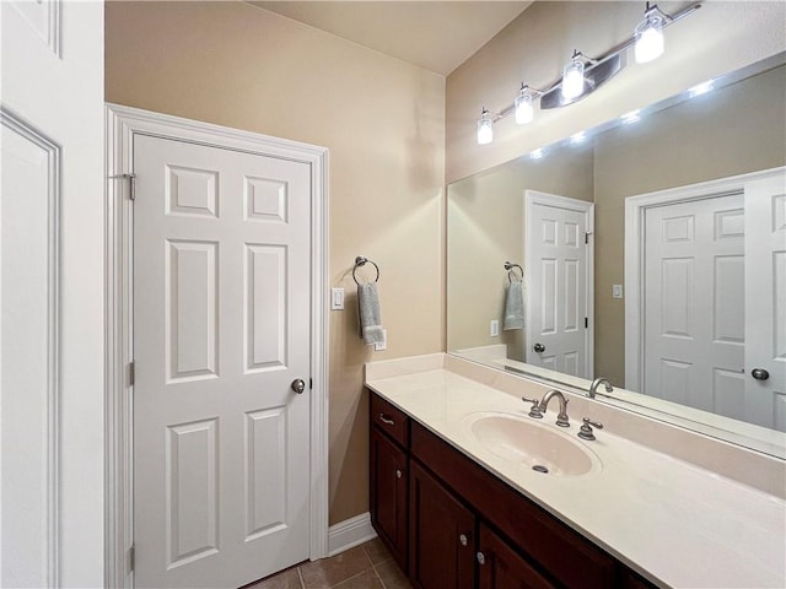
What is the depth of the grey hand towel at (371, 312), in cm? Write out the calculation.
Opposite edges: (366, 282), (373, 344)
Physical size: about 31.6 cm
Apparent size = sqrt((373 - 366)^2 + (344 - 282)^2) = 62 px
Focal length: about 330 px
Distance = focal length * physical size / apparent size = 330 * 31.6 / 62 = 168.2 cm
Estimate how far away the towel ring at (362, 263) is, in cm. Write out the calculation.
Opposite edges: (359, 255), (359, 284)
Physical size: about 15.2 cm
Apparent size = 284 - 255 = 29 px
Distance = focal length * physical size / apparent size = 330 * 15.2 / 29 = 173.0 cm
